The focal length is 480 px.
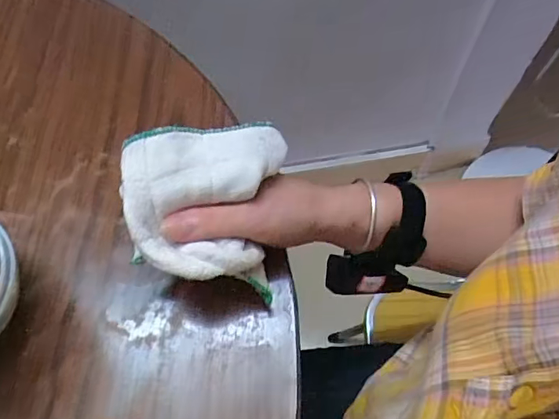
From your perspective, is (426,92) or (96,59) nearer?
(96,59)

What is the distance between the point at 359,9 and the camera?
2.152ft

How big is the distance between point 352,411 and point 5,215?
35.6 centimetres

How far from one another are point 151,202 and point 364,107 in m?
0.720

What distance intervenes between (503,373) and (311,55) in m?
0.625

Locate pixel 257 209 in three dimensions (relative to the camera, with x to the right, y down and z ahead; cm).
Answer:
(-1.5, 0.0, 32.2)

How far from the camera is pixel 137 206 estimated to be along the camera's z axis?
0.294 metres

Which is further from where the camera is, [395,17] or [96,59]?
[395,17]

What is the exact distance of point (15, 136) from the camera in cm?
43.7

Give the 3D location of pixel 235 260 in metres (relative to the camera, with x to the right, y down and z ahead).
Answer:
(-0.029, 0.033, 0.311)

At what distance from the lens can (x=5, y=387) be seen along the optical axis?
32.7cm

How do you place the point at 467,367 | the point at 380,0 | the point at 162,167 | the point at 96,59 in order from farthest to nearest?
the point at 380,0, the point at 96,59, the point at 162,167, the point at 467,367

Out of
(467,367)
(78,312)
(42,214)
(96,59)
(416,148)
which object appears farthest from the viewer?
(416,148)

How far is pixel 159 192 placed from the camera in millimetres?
299

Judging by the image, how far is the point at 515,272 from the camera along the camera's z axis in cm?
24.8

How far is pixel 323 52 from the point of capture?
2.494 feet

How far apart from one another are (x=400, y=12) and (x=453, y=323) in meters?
0.563

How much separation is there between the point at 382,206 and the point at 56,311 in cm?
25.1

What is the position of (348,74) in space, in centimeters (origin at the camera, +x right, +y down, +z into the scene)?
(11.9, -23.4, 83.5)

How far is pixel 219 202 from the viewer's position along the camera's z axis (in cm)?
31.4

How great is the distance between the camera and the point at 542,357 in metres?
0.210

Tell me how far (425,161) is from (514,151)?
0.246 metres

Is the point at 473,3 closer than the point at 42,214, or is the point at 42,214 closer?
the point at 42,214
